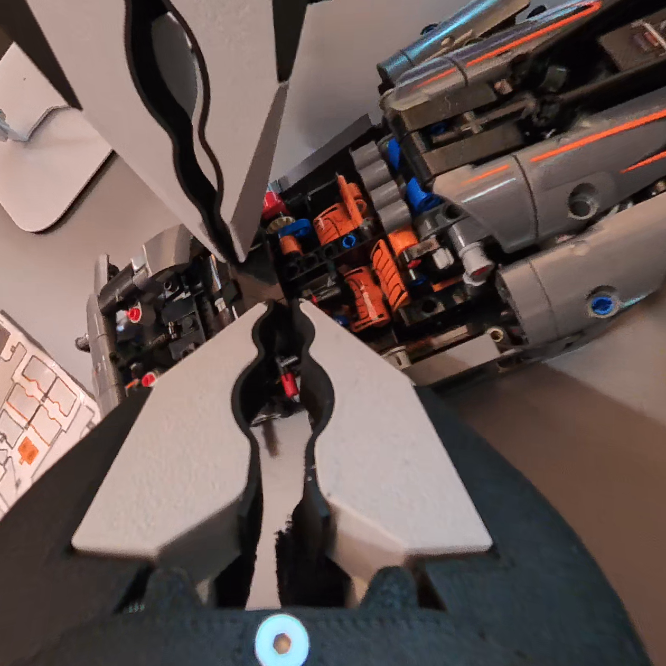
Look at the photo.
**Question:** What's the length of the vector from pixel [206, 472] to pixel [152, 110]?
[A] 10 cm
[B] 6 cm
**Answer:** A

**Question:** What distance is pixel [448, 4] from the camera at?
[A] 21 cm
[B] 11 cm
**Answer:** A

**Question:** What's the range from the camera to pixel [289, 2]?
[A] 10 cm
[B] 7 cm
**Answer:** A

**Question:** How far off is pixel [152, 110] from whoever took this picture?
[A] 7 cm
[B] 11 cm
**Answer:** B

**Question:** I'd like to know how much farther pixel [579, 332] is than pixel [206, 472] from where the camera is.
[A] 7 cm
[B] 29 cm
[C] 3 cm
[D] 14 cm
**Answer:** A

